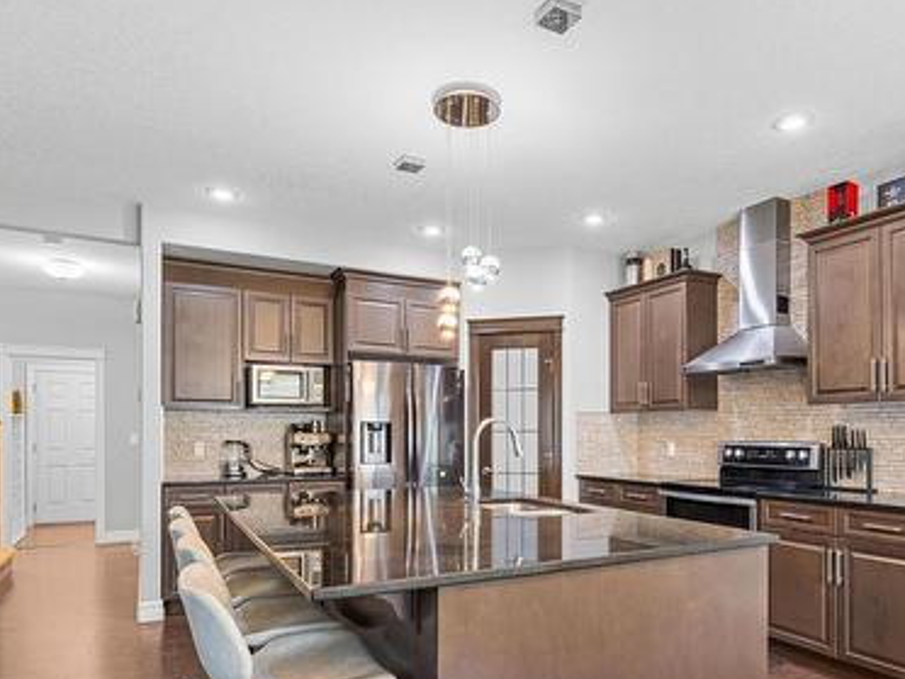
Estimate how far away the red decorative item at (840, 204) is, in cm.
398.0
